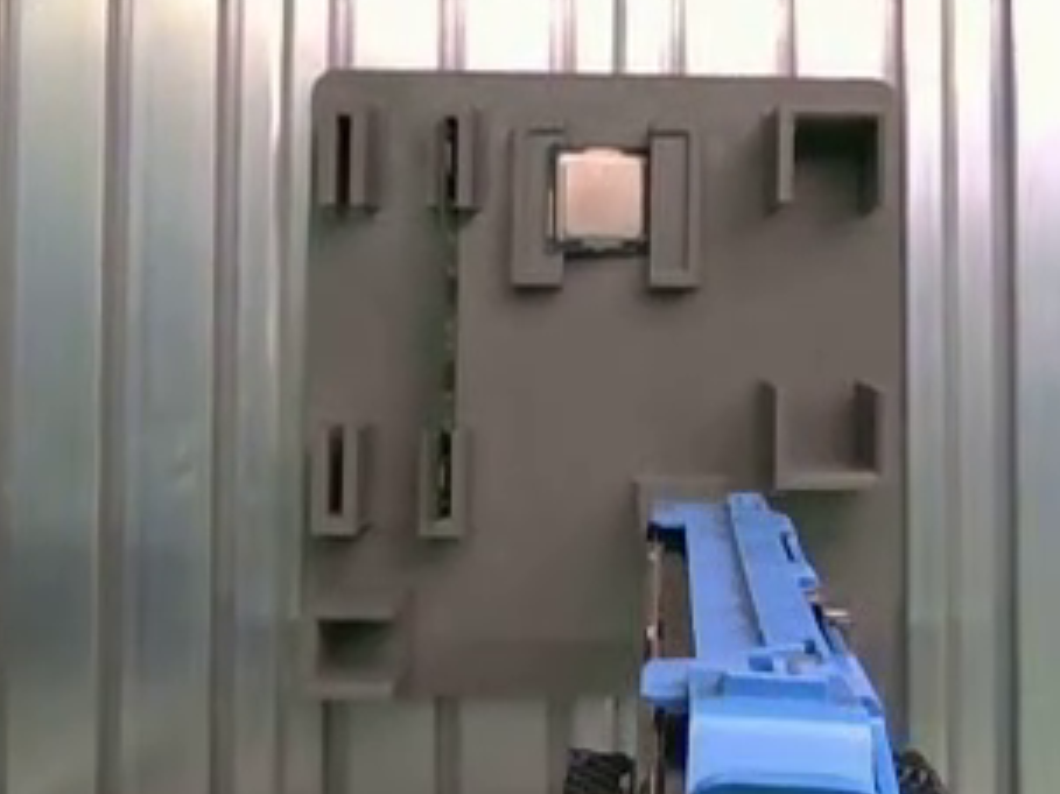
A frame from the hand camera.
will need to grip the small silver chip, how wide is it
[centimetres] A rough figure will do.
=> 3 cm
